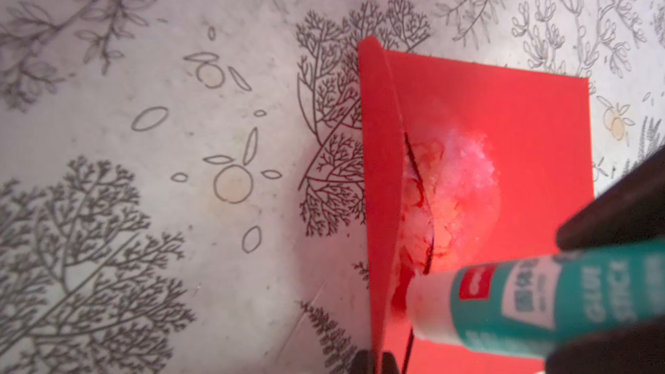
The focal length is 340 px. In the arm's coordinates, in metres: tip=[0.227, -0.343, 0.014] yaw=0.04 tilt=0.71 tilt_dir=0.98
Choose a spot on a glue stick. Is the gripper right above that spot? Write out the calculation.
Glue stick: at (512, 307)
Spot straight below the gripper: (376, 356)
Error right in the image ≈ 0.007 m
Error up in the image ≈ 0.024 m
Image right, in the arm's axes = (cos(yaw), sin(yaw)) = (cos(0.04), sin(0.04)) = (0.999, 0.040)
Image up, in the arm's axes = (-sin(yaw), cos(yaw)) = (-0.040, 0.999)
Move = error right × image right + error up × image up = 0.007 × (0.999, 0.040) + 0.024 × (-0.040, 0.999) = (0.006, 0.024) m
Goal = tip + move = (0.227, -0.343) + (0.006, 0.024) = (0.233, -0.319) m
Distance to move = √(0.006² + 0.024²) = 0.025 m
Lined up (within 0.02 m)? 0.025 ≥ 0.02, so no
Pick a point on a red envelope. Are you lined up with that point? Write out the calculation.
Red envelope: at (522, 112)
Spot straight below the gripper: (376, 356)
Error right in the image ≈ 0.062 m
Error up in the image ≈ 0.075 m
Image right, in the arm's axes = (cos(yaw), sin(yaw)) = (cos(0.04), sin(0.04)) = (0.999, 0.040)
Image up, in the arm's axes = (-sin(yaw), cos(yaw)) = (-0.040, 0.999)
Move = error right × image right + error up × image up = 0.062 × (0.999, 0.040) + 0.075 × (-0.040, 0.999) = (0.059, 0.077) m
Goal = tip + move = (0.227, -0.343) + (0.059, 0.077) = (0.286, -0.266) m
Distance to move = √(0.059² + 0.077²) = 0.097 m
Lined up (within 0.02 m)? 0.097 ≥ 0.02, so no
